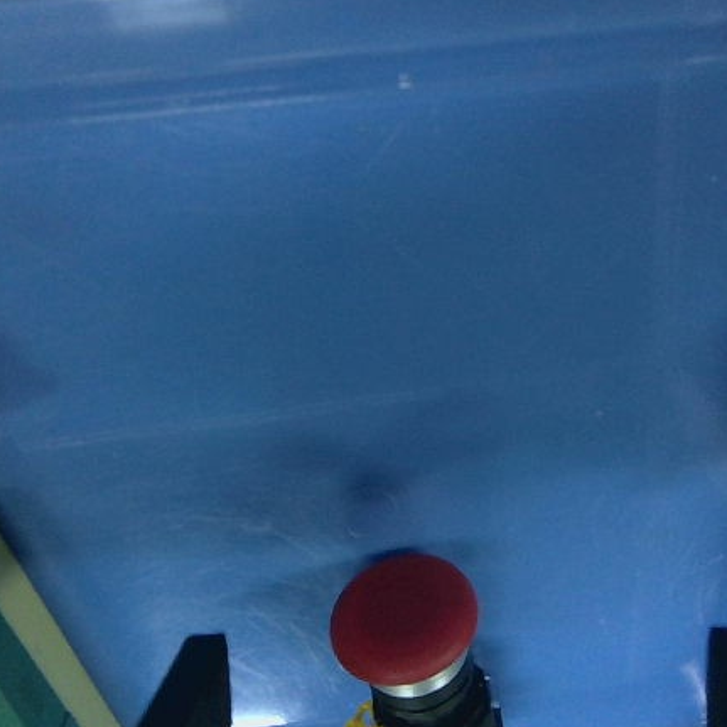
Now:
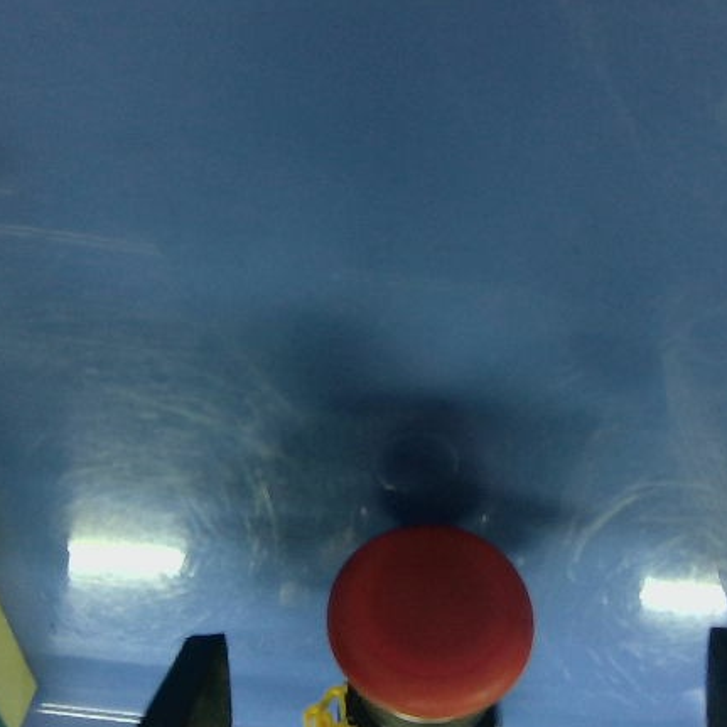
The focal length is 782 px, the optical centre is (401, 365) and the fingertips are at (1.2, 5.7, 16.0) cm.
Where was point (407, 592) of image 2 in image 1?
[381, 604]
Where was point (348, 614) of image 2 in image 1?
[344, 631]
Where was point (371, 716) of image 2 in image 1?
[387, 708]
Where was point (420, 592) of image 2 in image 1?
[390, 602]
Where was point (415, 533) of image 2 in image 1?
[384, 566]
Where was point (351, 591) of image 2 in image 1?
[344, 615]
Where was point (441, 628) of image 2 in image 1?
[407, 621]
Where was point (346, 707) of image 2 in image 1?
[374, 713]
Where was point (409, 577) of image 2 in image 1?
[381, 595]
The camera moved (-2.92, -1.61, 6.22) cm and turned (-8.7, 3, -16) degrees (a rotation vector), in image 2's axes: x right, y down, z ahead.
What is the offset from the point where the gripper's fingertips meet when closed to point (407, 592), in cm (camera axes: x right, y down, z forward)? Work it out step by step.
In image 1: (381, 604)
Lens distortion: small
Corrected for the turn = (381, 604) rotated by (8.7, -3, 16) degrees = (295, 461)
Shift in y = 461 - 592 = -131 px
Pixels from centre = 461 - 365 = 96 px
Depth = (focal length * move down - pixels from centre * move ahead) / shift = (782 * (-1.61) - 96 * 6.22) / (-131) = (-1259.02 - 597.12) / (-131) = -1856.14 / (-131) = 14.2 cm
Right of the camera = (x - centre x) * depth / focal length = (407 - 401) * 14.2 / 782 = 0.1 cm
Down from the camera = (y - centre y) * depth / focal length = (592 - 365) * 14.2 / 782 = 4.1 cm
Offset = (right, down, depth) - fingertips = (0.1, 4.1, 14.2) - (1.2, 5.7, 16.0) = (-1.1, -1.6, -1.8) cm
Would closing now pinch that exact spot? no
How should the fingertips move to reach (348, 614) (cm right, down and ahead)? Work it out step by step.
In image 1: (344, 631)
Lens distortion: small
Corrected for the turn = (344, 631) rotated by (8.7, -3, 16) degrees = (253, 477)
Shift in y = 477 - 614 = -137 px
Pixels from centre = 477 - 365 = 112 px
Depth = (focal length * move down - pixels from centre * move ahead) / shift = (782 * (-1.61) - 112 * 6.22) / (-137) = (-1259.02 - 696.64) / (-137) = -1955.66 / (-137) = 14.3 cm
Right of the camera = (x - centre x) * depth / focal length = (348 - 401) * 14.3 / 782 = -1.0 cm
Down from the camera = (y - centre y) * depth / focal length = (614 - 365) * 14.3 / 782 = 4.6 cm
Offset = (right, down, depth) - fingertips = (-1.0, 4.6, 14.3) - (1.2, 5.7, 16.0) = (-2.2, -1.1, -1.7) cm
Would closing now pinch that exact spot? maybe
